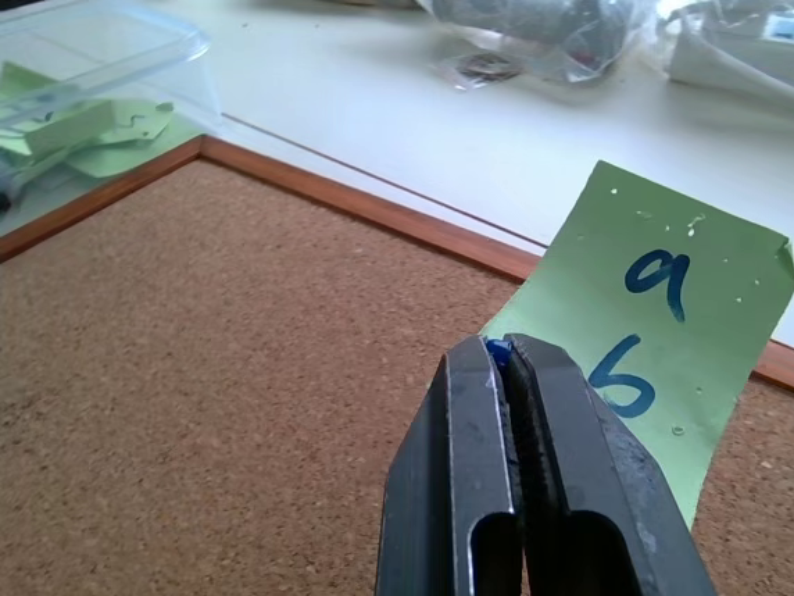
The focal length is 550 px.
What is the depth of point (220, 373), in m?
0.20
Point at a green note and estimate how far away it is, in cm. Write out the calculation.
Pixel: (665, 318)
Endpoints: (522, 286), (743, 384)
Size in pixels = sqrt((743 - 522)^2 + (384 - 286)^2) = 242 px
Real size: about 5.5 cm
Distance from the camera = focal length * real size / size in pixels = 550 * 5.5 / 242 = 12.5 cm
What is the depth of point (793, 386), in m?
0.18
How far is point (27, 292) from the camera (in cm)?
23.9
